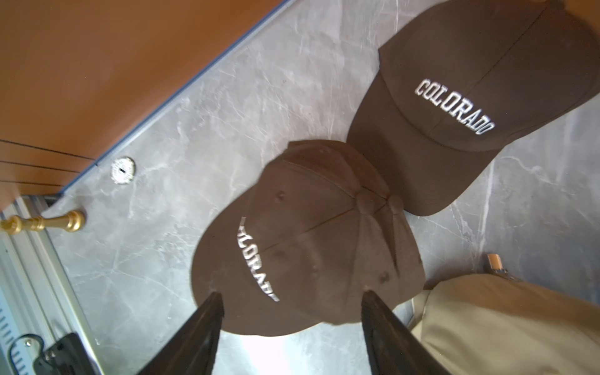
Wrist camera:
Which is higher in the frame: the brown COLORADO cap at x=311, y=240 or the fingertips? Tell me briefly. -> The brown COLORADO cap at x=311, y=240 is higher in the frame.
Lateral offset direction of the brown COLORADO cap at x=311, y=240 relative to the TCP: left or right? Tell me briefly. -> Pretty sure it's right.
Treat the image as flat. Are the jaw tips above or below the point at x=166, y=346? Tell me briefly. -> The jaw tips appear above the point at x=166, y=346 in the image.
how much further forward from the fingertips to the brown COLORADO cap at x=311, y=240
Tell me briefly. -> Close to 58 millimeters.
